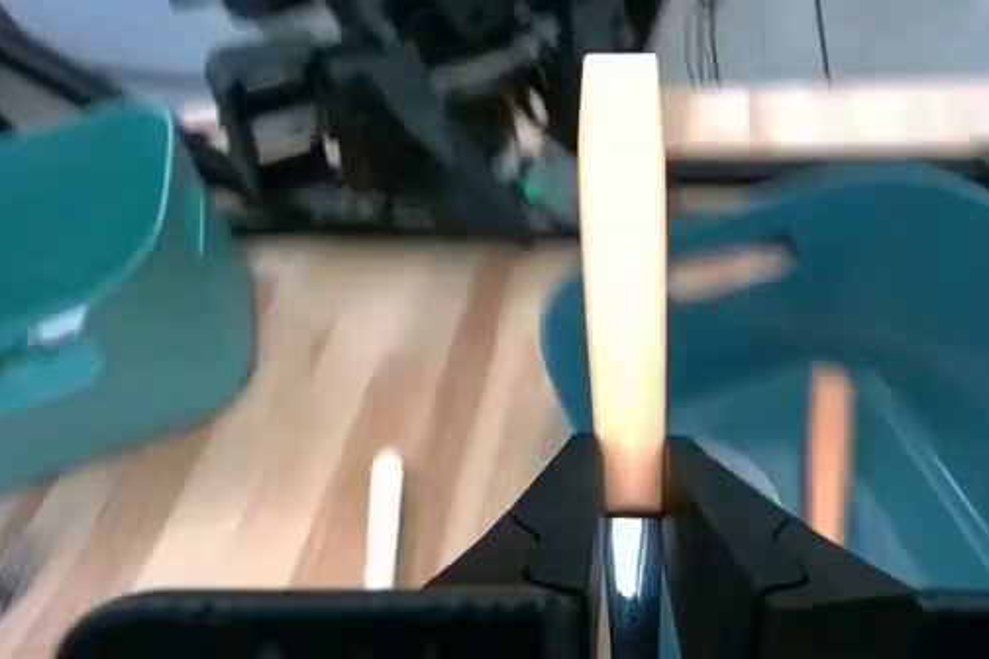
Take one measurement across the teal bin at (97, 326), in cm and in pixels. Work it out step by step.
Actual size ≈ 19.6 cm
Edges: (18, 139), (108, 449)
Apparent size = √((108 - 18)² + (449 - 139)²) = 323 px
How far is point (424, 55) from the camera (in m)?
0.25
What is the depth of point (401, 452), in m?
0.36
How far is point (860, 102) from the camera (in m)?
0.48
